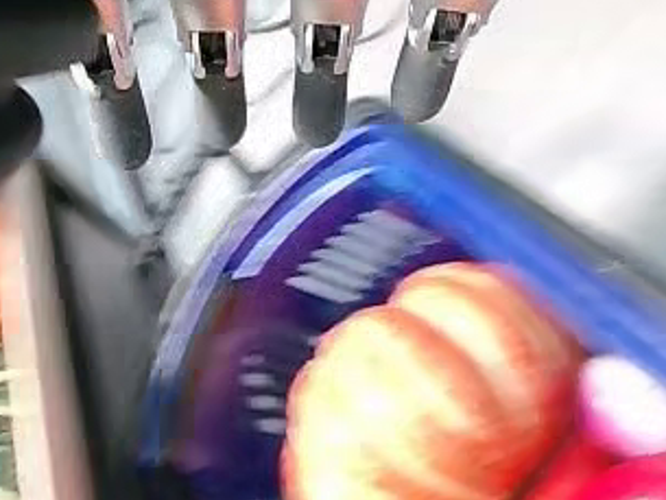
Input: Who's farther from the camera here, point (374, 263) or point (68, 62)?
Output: Point (374, 263).
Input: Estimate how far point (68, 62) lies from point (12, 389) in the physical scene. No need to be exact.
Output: Roughly 0.50 metres.
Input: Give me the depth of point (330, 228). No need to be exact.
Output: Roughly 0.55 metres.
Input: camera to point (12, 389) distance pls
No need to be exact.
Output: Roughly 0.51 metres.
